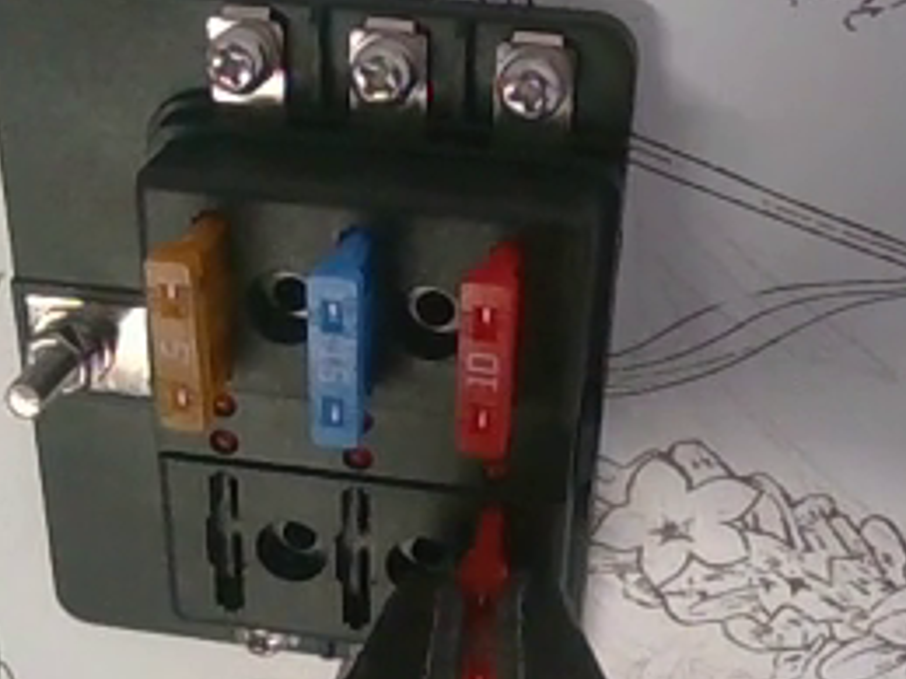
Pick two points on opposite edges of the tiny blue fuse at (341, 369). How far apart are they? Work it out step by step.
True size ≈ 2.2 cm
Opposite edges: (341, 239), (341, 449)
Apparent size = 449 − 239 = 210 px
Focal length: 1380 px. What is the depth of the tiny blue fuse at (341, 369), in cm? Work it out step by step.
Depth = focal length × true size ÷ apparent size = 1380 × 2.2 ÷ 210 = 14.5 cm
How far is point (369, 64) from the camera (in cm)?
14.3
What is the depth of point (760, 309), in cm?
15.5
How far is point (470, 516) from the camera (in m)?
0.157
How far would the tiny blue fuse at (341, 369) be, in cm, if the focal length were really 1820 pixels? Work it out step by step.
Depth = focal length × true size ÷ apparent size = 1820 × 2.2 ÷ 210 = 19.1 cm
